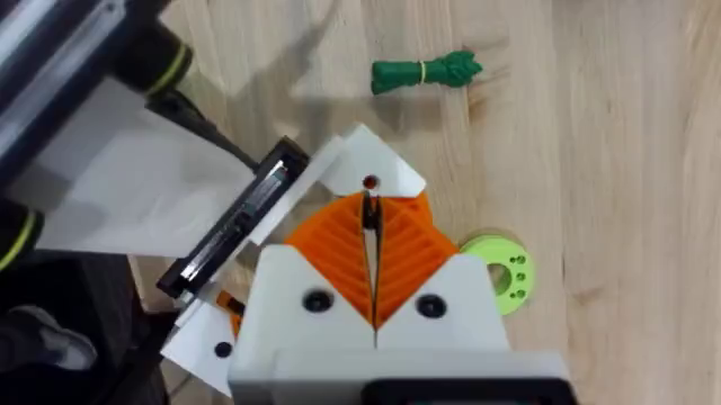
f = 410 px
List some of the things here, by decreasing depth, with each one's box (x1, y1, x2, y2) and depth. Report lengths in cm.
lime green plastic ring: [461, 235, 535, 315], 43.0 cm
green toy broccoli bunch: [371, 51, 482, 94], 37.5 cm

